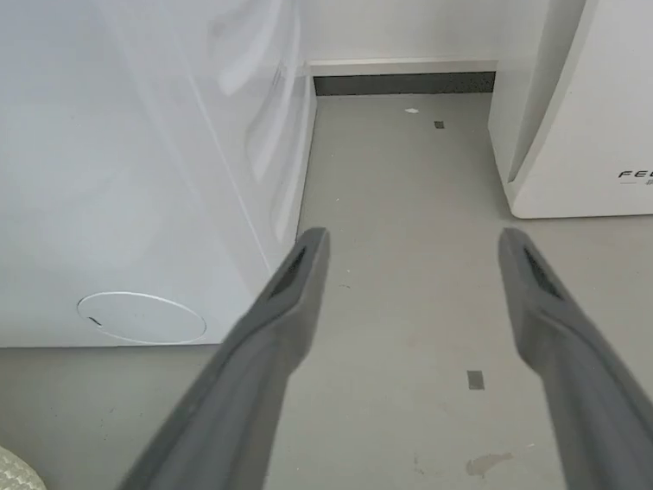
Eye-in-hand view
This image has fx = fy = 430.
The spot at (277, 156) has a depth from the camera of 50.9 cm.
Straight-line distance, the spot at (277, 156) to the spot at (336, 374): 25.4 cm.
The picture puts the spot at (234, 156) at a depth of 36.9 cm.
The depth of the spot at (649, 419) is 5.9 cm.
